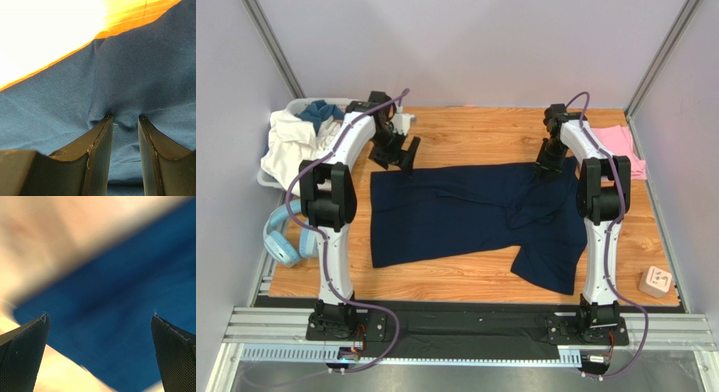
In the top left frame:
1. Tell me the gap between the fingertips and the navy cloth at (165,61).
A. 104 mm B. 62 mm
B
